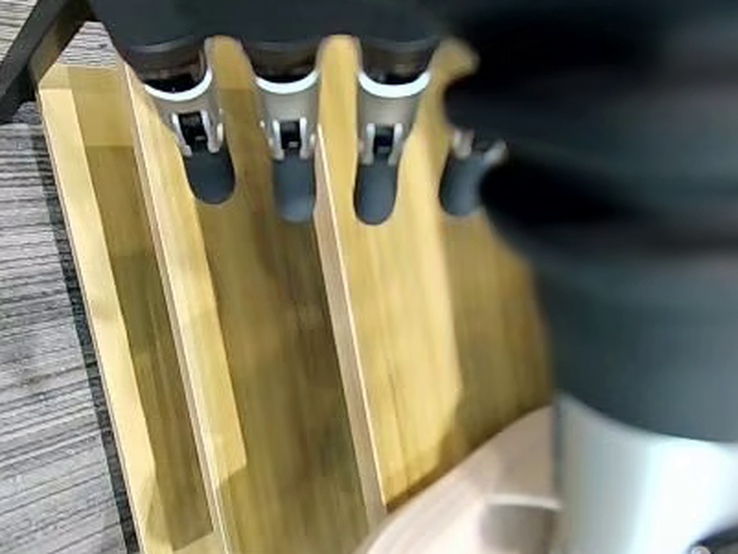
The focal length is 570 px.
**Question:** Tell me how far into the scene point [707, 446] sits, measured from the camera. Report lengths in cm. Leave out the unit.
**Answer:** 6.4

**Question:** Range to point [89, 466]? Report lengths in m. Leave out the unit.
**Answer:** 0.628

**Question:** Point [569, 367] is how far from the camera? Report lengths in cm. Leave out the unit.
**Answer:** 6.6

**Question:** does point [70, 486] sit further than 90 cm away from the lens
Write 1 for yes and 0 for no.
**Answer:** 0

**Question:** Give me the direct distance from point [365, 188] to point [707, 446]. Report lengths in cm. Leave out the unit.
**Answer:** 12.1

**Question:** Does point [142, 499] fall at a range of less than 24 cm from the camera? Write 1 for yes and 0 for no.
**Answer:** 0

